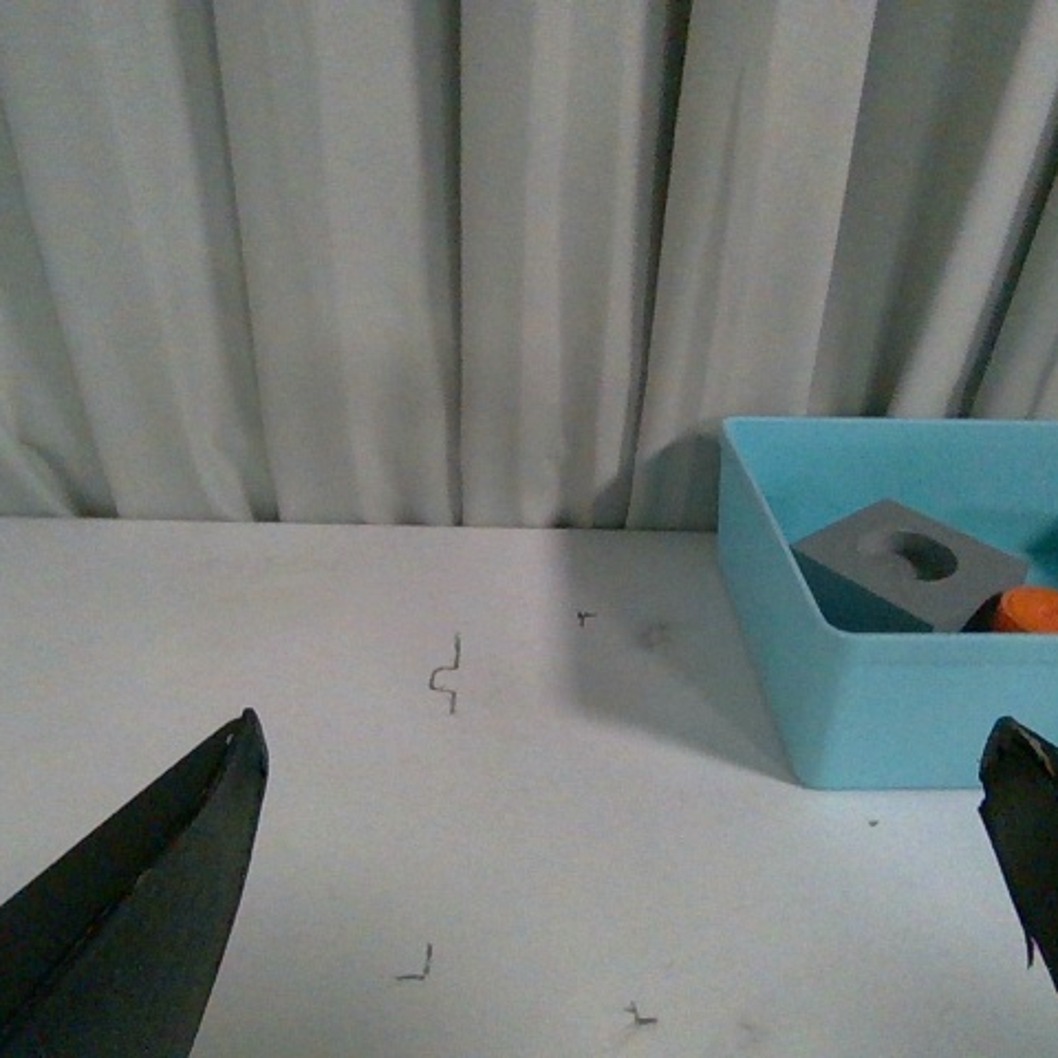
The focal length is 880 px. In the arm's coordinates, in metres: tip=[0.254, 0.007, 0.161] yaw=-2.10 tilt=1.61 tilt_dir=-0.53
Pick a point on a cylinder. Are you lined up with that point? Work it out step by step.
Cylinder: pixel (1048, 616)
Going straight down, the gripper lands: below the picture
Offset right in the picture ~ 0.254 m
Offset up in the picture ~ 0.282 m
Picture right, in the arm's axes = (cos(yaw), sin(yaw)) = (cos(-2.10), sin(-2.10)) = (-0.505, -0.863)
Picture up, in the arm's axes = (-sin(yaw), cos(yaw)) = (0.863, -0.505)
Move = offset right * picture right + offset up * picture up = 0.254 * (-0.505, -0.863) + 0.282 * (0.863, -0.505) = (0.115, -0.362) m
Target = tip + move = (0.254, 0.007) + (0.115, -0.362) = (0.369, -0.355) m
Length of the move = sqrt(0.115**2 + (-0.362)**2) = 0.380 m
Lined up (within 0.02 m)? 0.380 >= 0.02, so no
